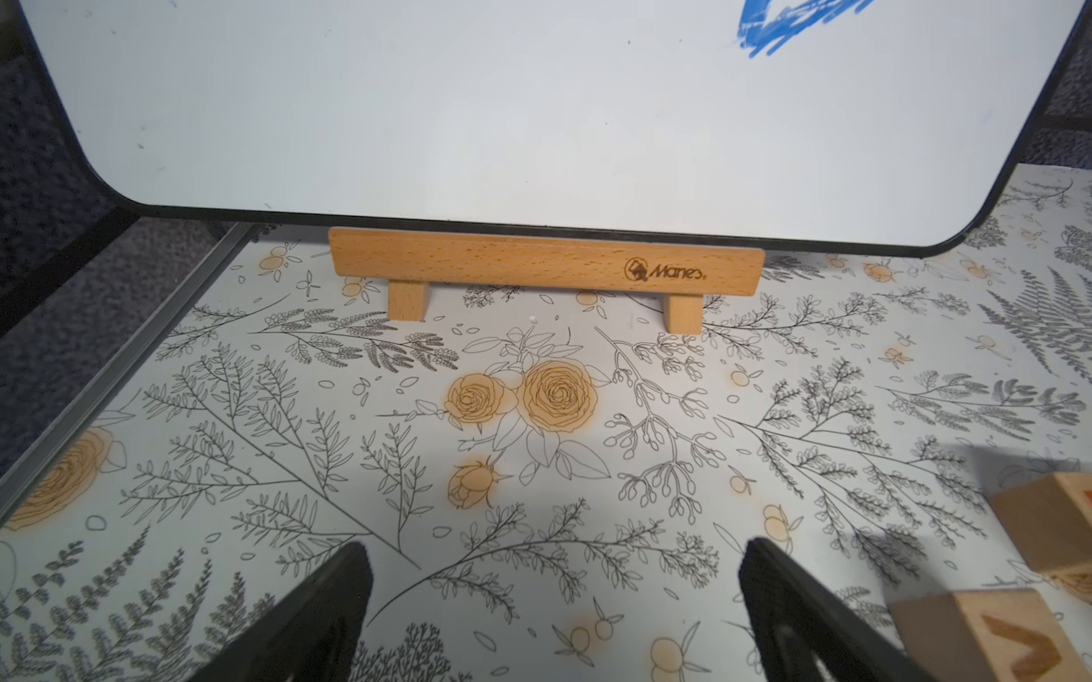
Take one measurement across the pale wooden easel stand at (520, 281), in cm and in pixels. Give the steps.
Actual span: about 19.2 cm
Edge pixels: (336, 272), (754, 293)
Apparent span = sqrt((754 - 336)^2 + (293 - 272)^2) = 419 px
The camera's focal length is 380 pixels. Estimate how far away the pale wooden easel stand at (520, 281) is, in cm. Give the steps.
Distance = focal length * actual span / apparent span = 380 * 19.2 / 419 = 17.4 cm
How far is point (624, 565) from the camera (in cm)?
15.0
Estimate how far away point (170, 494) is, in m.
0.158
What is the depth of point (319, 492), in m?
0.161
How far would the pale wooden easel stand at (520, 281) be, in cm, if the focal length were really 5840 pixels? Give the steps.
Distance = focal length * actual span / apparent span = 5840 * 19.2 / 419 = 267.6 cm
